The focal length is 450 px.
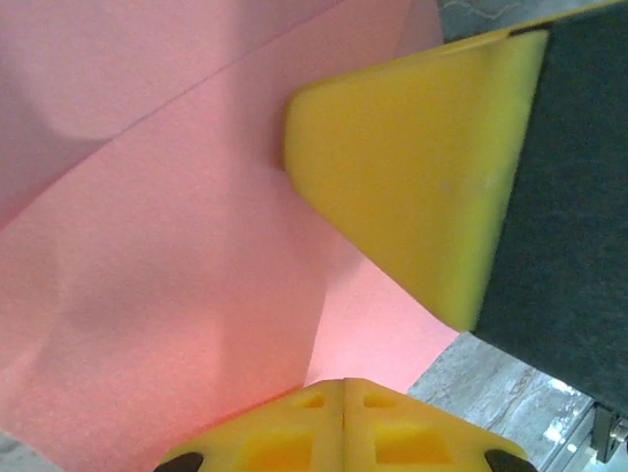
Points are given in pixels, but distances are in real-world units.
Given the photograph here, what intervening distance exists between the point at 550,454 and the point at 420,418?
0.220m

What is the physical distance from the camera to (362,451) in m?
0.063

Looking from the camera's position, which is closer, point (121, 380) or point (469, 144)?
point (469, 144)

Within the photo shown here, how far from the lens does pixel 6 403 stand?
0.063 metres

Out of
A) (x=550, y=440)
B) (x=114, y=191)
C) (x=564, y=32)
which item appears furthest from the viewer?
(x=550, y=440)

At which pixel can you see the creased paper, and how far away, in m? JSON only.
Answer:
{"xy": [166, 245], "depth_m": 0.070}

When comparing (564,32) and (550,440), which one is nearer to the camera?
(564,32)

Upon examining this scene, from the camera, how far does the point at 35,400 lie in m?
0.065

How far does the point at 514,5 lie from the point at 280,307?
89mm

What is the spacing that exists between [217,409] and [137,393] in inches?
0.68

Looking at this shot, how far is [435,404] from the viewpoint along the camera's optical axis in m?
0.139

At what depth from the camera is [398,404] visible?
77 millimetres

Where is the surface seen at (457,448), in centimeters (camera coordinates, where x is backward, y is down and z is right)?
(-6.3, 3.0, 2.0)

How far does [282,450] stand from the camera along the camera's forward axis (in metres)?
0.072

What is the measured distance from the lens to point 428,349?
127 millimetres

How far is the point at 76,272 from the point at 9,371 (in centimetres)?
1.6

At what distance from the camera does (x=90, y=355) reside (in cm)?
6.8

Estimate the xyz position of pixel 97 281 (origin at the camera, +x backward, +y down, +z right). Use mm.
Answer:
(-65, 6, -31)
